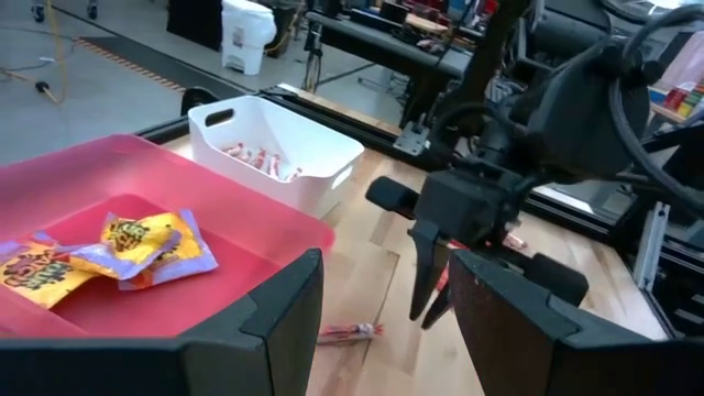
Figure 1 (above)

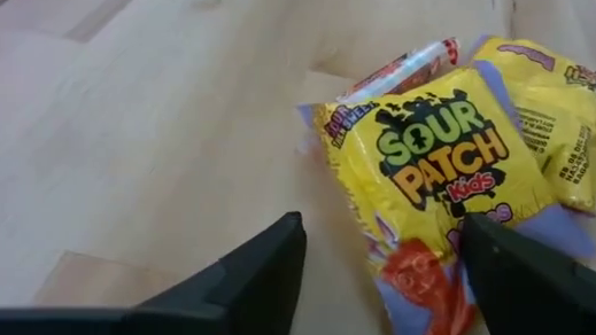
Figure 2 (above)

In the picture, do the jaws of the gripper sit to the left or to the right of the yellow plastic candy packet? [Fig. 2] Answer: Left.
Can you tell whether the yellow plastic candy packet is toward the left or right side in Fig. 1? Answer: Left.
